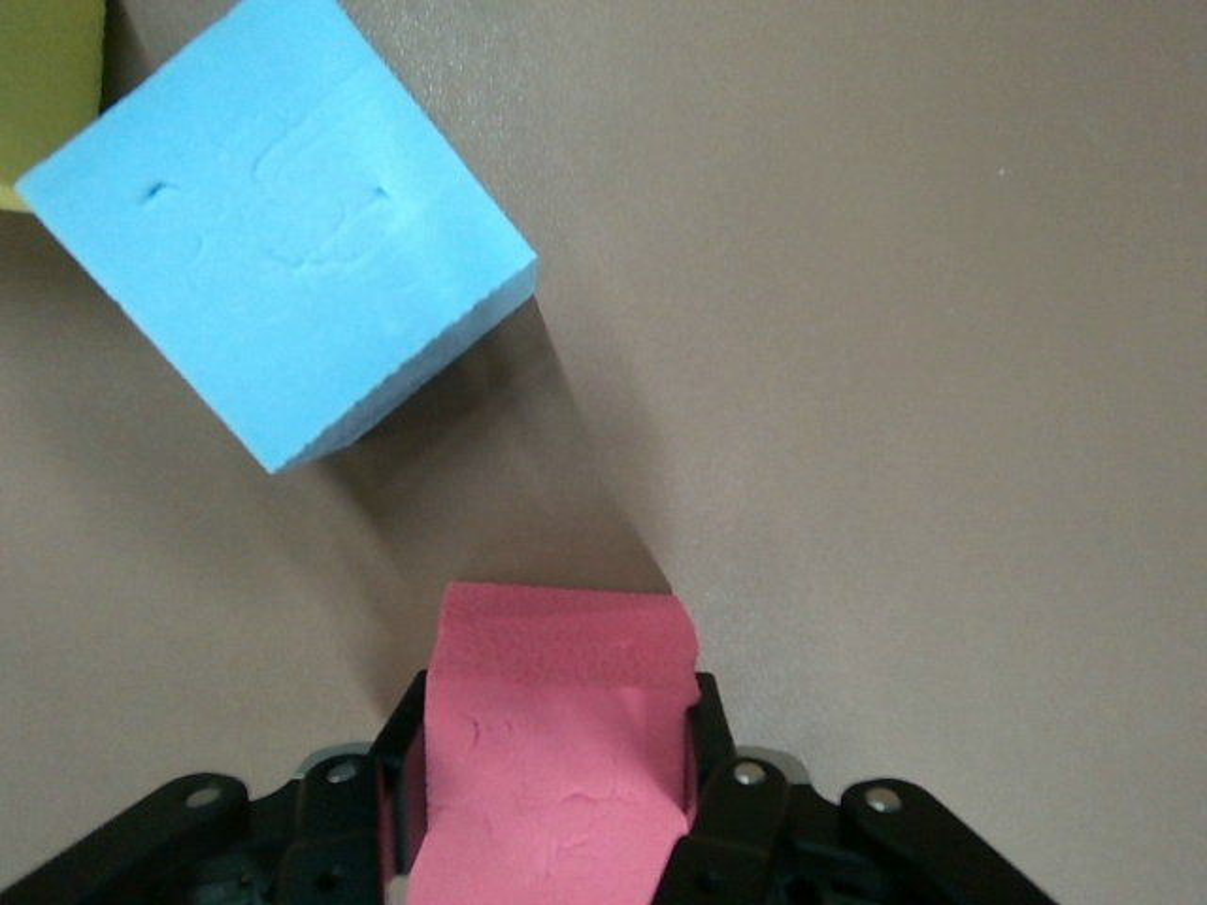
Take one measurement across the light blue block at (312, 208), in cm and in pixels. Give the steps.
True size ~ 5.9 cm
Edges: (150, 339), (426, 118)
Apparent size = sqrt((426 - 150)**2 + (339 - 118)**2) = 354 px
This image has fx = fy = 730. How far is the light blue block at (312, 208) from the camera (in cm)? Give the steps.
Distance = focal length * true size / apparent size = 730 * 5.9 / 354 = 12.2 cm
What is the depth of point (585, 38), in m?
0.18
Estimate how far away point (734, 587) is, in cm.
19.8
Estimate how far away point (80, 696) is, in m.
0.18
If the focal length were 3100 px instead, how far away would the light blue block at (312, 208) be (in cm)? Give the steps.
Distance = focal length * true size / apparent size = 3100 * 5.9 / 354 = 51.7 cm
